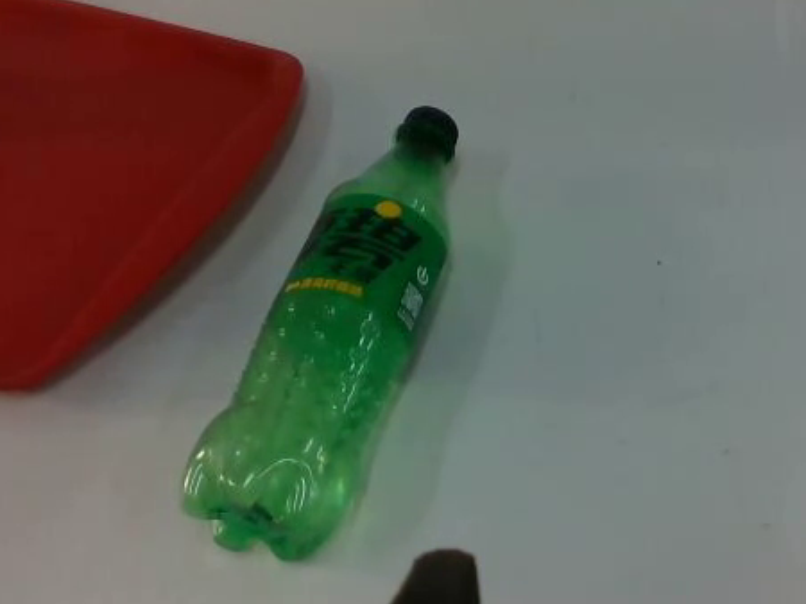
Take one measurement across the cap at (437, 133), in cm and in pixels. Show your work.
True span ~ 2.7 cm
Opposite edges: (406, 119), (455, 141)
Apparent span = sqrt((455 - 406)**2 + (141 - 119)**2) = 54 px
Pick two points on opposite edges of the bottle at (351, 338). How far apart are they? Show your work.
True span ~ 6.1 cm
Opposite edges: (276, 298), (405, 368)
Apparent span = sqrt((405 - 276)**2 + (368 - 298)**2) = 147 px
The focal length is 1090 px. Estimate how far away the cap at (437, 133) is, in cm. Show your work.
Distance from the camera = focal length * true span / apparent span = 1090 * 2.7 / 54 = 54.5 cm
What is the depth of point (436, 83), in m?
0.631
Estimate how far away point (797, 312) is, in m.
0.505
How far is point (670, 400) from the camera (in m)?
0.475
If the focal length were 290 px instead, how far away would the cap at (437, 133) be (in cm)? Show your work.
Distance from the camera = focal length * true span / apparent span = 290 * 2.7 / 54 = 14.5 cm
